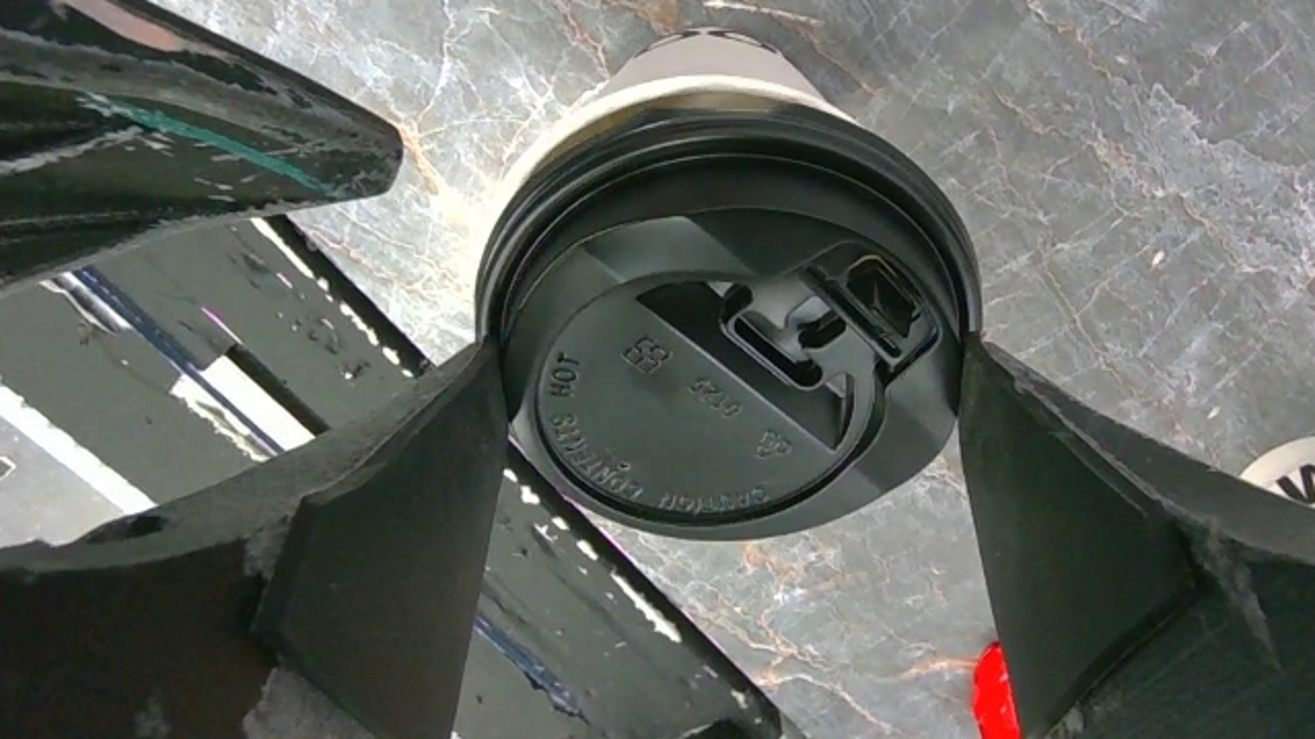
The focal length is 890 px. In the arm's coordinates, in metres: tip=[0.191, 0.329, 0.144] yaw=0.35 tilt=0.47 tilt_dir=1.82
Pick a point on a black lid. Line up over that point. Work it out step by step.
Black lid: pixel (727, 293)
Going straight down, the gripper lands at: (735, 360)
Gap right in the picture ≈ -0.001 m
Gap up in the picture ≈ 0.014 m
Picture right, in the arm's axes = (cos(yaw), sin(yaw)) = (cos(0.35), sin(0.35)) = (0.939, 0.343)
Picture up, in the arm's axes = (-sin(yaw), cos(yaw)) = (-0.343, 0.939)
Move = gap right * picture right + gap up * picture up = -0.001 * (0.939, 0.343) + 0.014 * (-0.343, 0.939) = (-0.006, 0.013) m
New position = tip + move = (0.191, 0.329) + (-0.006, 0.013) = (0.185, 0.342) m
Length of the move = sqrt((-0.006)^2 + 0.013^2) = 0.014 m
Lined up already (within 0.02 m)? 0.014 < 0.02, so yes
